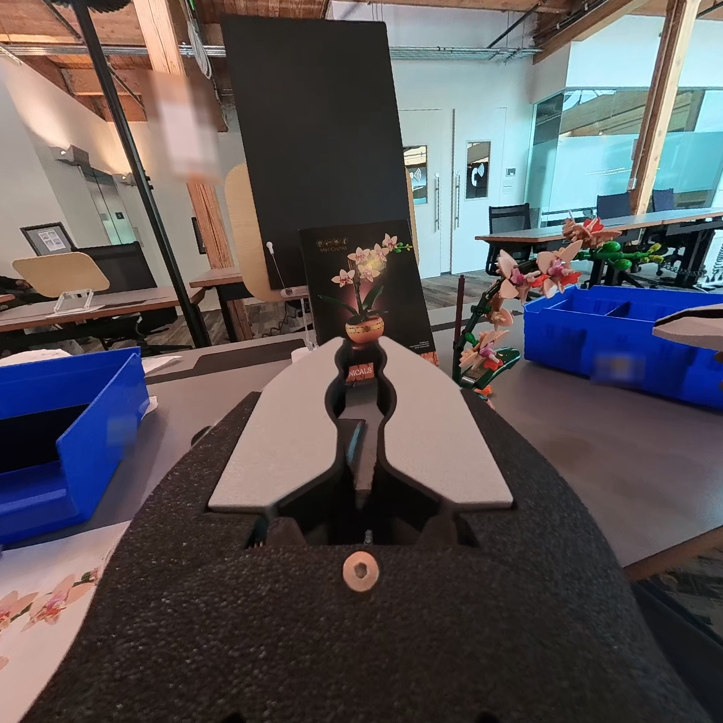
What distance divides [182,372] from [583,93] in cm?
652.4

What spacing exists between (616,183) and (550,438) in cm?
664.4

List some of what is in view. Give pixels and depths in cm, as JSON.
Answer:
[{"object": "orchid", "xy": [501, 311], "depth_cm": 27.9}, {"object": "box", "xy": [368, 290], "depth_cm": 50.0}]

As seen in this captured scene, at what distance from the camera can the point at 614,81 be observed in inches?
171.36

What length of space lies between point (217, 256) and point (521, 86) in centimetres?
535.9

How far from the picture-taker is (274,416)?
3.38 inches

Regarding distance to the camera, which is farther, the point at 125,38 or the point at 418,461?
the point at 125,38

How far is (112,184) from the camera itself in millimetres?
4847

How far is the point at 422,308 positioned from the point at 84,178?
6040 mm

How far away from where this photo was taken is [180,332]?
3.66 m

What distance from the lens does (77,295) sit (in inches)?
67.74

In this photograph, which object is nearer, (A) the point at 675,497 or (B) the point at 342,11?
(A) the point at 675,497

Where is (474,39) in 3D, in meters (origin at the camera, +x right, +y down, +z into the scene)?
(1.545, -4.399, 4.142)

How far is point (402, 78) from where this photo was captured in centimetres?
417.4

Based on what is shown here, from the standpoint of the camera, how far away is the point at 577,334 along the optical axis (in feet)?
1.53

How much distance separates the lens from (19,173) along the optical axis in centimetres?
348.9

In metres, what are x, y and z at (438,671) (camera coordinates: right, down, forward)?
(0.010, 0.041, 0.040)

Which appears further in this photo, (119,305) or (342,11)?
(342,11)
